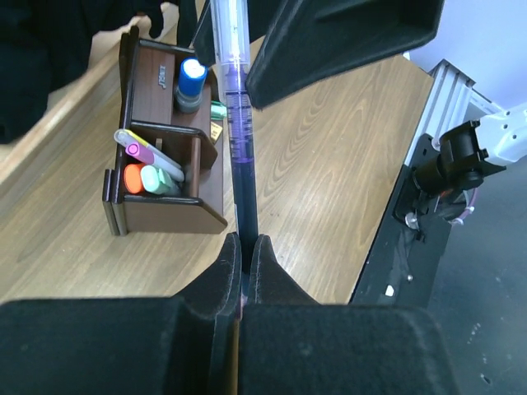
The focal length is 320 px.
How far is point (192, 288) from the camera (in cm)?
8.7
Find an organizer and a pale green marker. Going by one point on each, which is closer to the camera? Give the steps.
Organizer: pixel (149, 63), depth ≈ 34.3 cm
Pale green marker: pixel (158, 183), depth ≈ 27.9 cm
Compare the depths: 27.9 < 34.3
Closer to the camera: pale green marker
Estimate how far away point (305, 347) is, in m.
0.031
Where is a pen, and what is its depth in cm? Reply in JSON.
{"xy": [136, 150], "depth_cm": 26.1}
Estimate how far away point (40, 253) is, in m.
0.375
